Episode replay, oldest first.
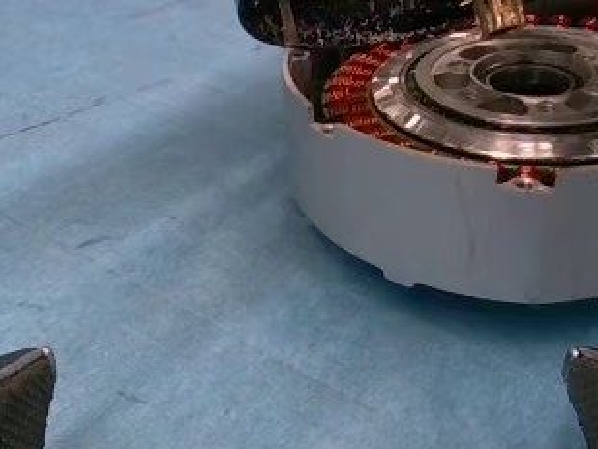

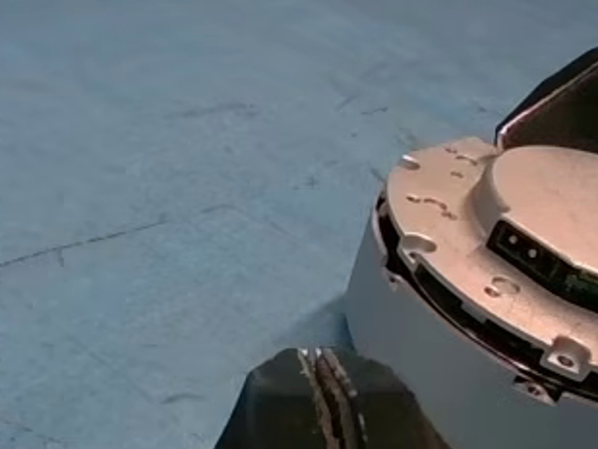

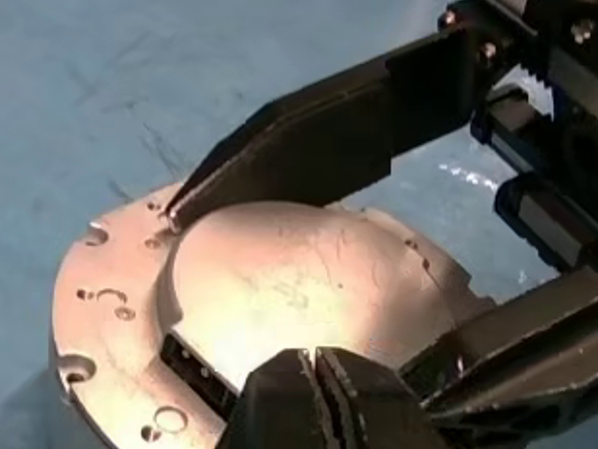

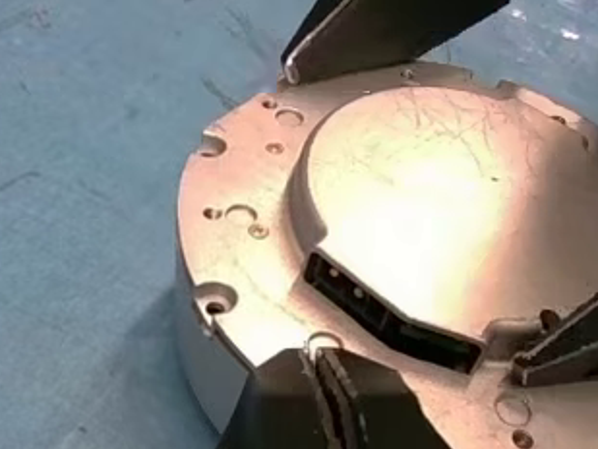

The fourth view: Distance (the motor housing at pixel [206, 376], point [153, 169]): 73 millimeters
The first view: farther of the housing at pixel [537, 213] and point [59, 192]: point [59, 192]
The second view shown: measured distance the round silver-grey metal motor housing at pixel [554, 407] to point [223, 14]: 266 millimeters
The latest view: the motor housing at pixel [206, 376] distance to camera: 121 millimeters
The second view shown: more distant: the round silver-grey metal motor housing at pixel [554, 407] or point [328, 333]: point [328, 333]
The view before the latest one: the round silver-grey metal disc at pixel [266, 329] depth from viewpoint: 123 millimeters
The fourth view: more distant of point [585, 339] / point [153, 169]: point [153, 169]
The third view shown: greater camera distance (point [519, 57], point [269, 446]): point [519, 57]
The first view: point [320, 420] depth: 115 millimeters
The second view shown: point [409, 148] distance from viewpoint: 280 millimeters
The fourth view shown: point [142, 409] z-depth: 132 millimeters
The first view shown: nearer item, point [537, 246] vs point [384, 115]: point [537, 246]
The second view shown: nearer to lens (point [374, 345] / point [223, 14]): point [374, 345]
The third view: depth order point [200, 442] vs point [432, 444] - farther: point [200, 442]
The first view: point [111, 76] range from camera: 222 millimeters
